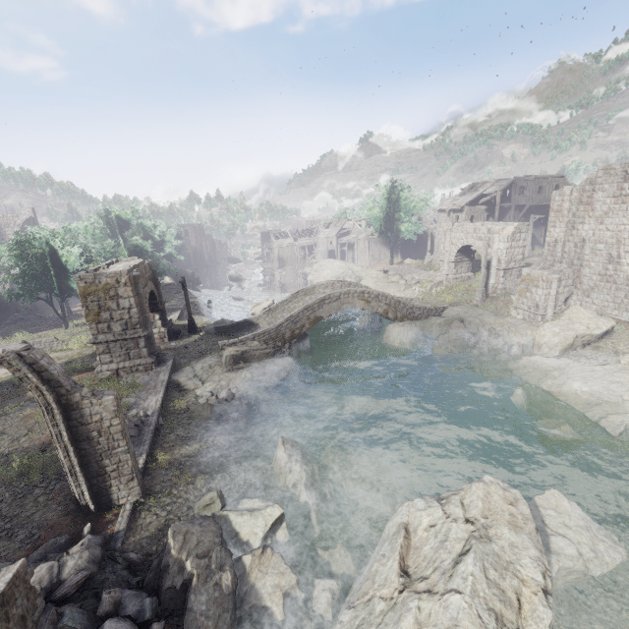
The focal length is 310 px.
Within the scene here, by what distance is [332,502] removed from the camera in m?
11.6

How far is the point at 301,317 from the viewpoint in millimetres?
23781

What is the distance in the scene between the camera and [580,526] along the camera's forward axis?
30.0 feet

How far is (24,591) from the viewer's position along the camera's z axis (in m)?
5.88

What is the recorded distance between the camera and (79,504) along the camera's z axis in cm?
959

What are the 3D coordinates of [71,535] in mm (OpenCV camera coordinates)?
(-6798, 6166, 8789)

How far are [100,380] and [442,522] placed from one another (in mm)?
18296

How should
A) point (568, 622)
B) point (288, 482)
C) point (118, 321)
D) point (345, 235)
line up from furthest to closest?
point (345, 235) → point (118, 321) → point (288, 482) → point (568, 622)

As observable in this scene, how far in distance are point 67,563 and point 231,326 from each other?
62.8 ft

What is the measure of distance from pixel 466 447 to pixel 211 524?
36.9 ft

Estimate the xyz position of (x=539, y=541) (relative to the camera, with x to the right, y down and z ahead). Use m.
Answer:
(4.95, 4.99, 6.93)

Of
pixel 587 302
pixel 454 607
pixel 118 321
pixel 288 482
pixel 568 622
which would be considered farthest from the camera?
pixel 587 302

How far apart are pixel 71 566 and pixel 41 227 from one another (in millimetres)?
36627

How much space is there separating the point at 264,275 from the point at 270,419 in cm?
6330

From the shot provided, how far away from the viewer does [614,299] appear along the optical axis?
68.0 feet

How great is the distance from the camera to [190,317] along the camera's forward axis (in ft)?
87.8

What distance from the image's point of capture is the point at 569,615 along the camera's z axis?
8.15 m

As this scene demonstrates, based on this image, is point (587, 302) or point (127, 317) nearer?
point (127, 317)

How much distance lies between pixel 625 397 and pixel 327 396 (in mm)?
14403

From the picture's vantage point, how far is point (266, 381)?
64.5ft

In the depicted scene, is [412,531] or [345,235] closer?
[412,531]

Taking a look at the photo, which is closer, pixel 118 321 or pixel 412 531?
pixel 412 531

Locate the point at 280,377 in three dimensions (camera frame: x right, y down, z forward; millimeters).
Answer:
(-2205, 4123, 20453)
